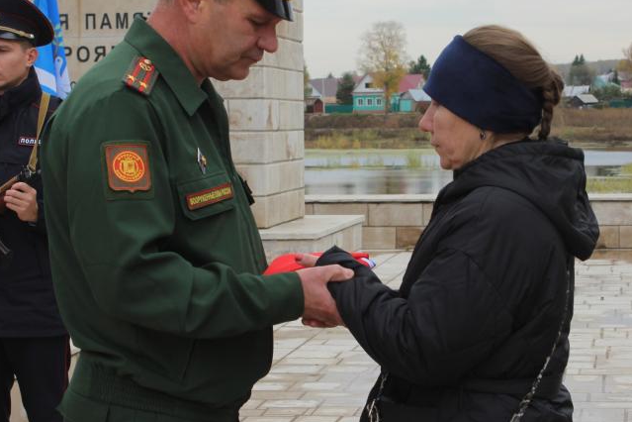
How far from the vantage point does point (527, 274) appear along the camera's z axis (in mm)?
2435

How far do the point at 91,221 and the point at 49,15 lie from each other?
852cm

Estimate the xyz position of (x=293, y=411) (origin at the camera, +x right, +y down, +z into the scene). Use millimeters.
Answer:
(-124, 1093, 7160)

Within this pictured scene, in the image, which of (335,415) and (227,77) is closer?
(227,77)

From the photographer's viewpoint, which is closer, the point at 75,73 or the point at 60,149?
the point at 60,149

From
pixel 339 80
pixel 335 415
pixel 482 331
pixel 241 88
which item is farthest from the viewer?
pixel 339 80

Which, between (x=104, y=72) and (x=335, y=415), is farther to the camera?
(x=335, y=415)

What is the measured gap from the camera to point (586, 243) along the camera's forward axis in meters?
2.57

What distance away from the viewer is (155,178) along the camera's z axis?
2369 mm

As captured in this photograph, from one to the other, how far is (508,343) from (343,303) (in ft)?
1.06

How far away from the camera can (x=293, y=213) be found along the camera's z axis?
12848 millimetres

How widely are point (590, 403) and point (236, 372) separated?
5.02 metres

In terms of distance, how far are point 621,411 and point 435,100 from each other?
4.75 m

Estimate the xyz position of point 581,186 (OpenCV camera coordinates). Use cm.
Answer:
(54, -5, 263)

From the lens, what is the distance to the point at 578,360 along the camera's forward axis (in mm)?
8544

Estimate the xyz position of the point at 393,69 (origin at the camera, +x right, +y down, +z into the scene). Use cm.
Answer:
(331, -605, 5621)

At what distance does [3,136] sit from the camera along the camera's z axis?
4.58 meters

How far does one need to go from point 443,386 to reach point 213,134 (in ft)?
2.27

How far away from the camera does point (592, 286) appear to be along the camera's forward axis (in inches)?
484

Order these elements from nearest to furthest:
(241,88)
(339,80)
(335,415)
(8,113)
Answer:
1. (8,113)
2. (335,415)
3. (241,88)
4. (339,80)

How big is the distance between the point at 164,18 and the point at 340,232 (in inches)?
410

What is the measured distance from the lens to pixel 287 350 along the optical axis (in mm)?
9161

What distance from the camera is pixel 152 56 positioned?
8.26 feet
